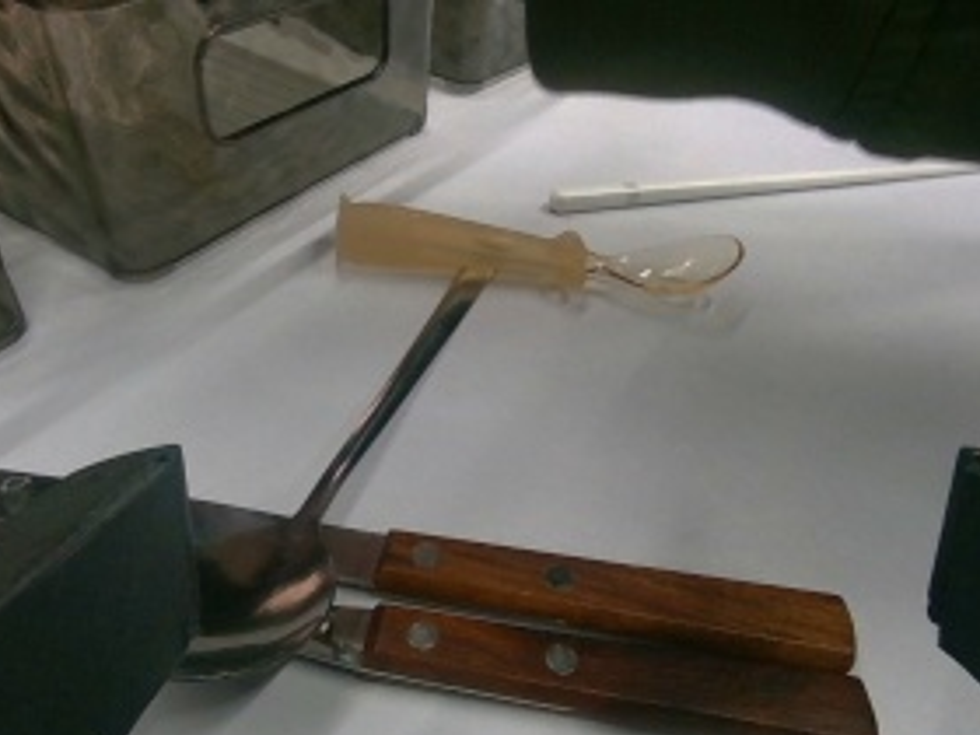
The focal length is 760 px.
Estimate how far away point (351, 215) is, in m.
0.234
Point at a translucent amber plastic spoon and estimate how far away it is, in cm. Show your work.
Location: (397, 236)
Opposite edges: (336, 233), (733, 270)
Span in pixels = √((733 − 336)² + (270 − 233)²) = 399 px
Real span ≈ 13.5 cm
Depth = focal length × real span / span in pixels = 760 × 13.5 / 399 = 25.7 cm
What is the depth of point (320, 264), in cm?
23.9
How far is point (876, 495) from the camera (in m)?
0.199
